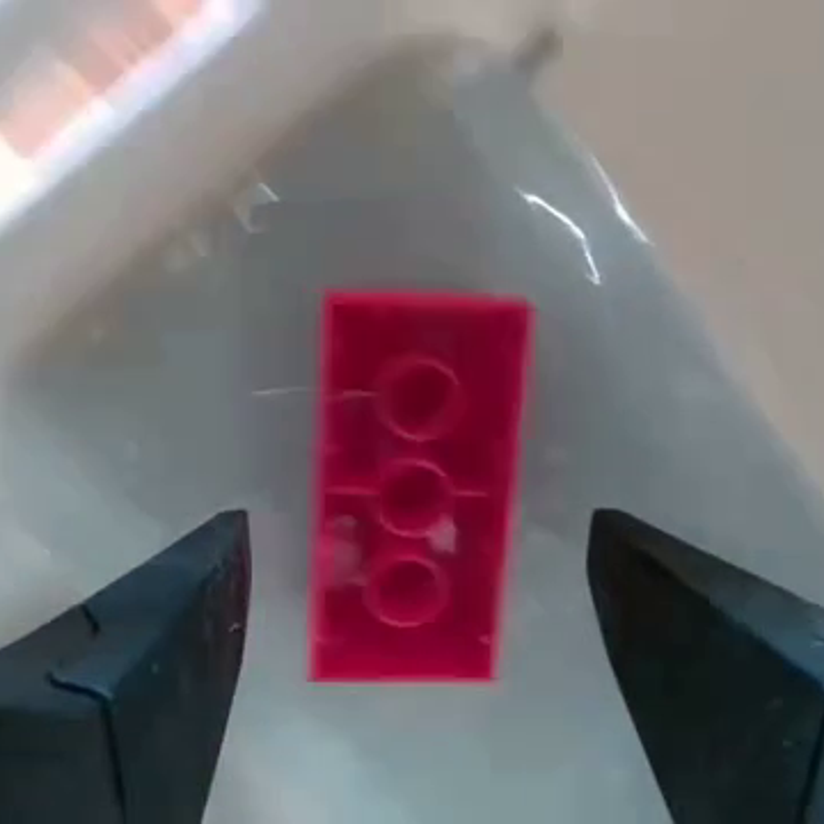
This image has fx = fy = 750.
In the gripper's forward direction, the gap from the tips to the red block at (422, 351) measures 1.3 centimeters.
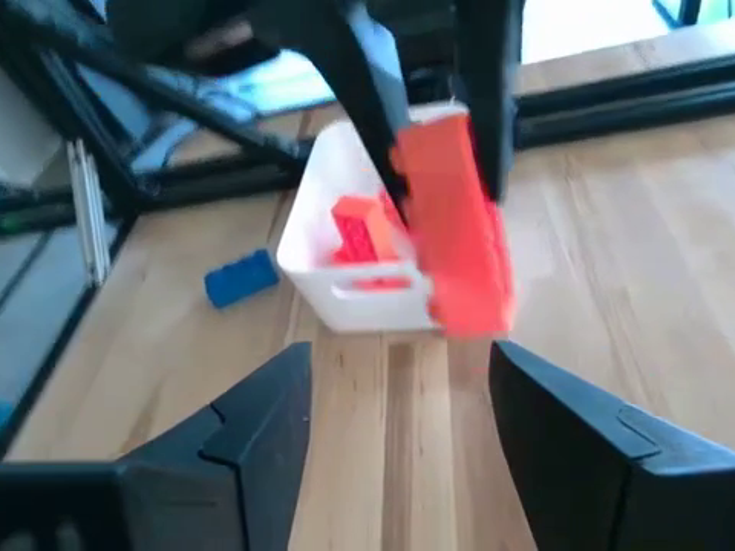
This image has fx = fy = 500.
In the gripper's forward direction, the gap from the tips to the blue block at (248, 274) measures 33.1 centimeters.
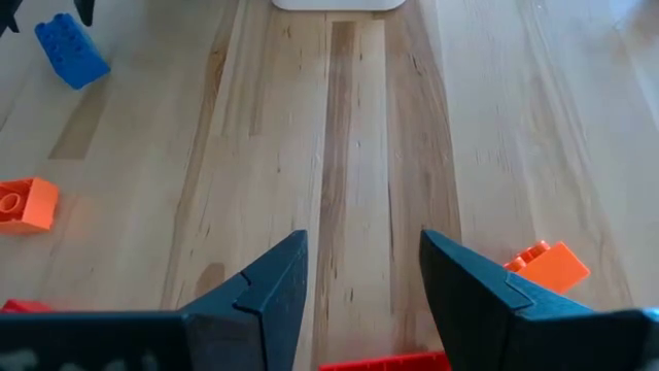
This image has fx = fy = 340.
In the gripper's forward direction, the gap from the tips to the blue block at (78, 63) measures 18.8 centimeters.
